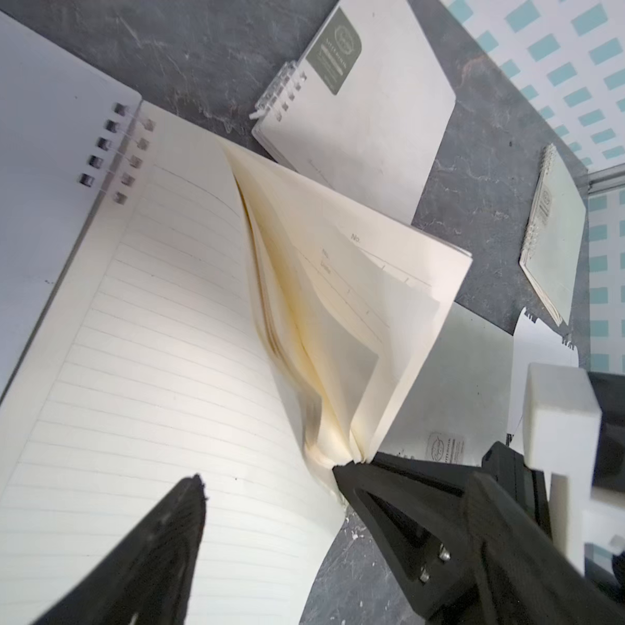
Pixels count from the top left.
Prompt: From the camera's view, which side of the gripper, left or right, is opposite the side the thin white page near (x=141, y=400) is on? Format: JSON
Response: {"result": "right"}

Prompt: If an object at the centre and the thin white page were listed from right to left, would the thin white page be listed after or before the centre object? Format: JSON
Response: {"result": "after"}

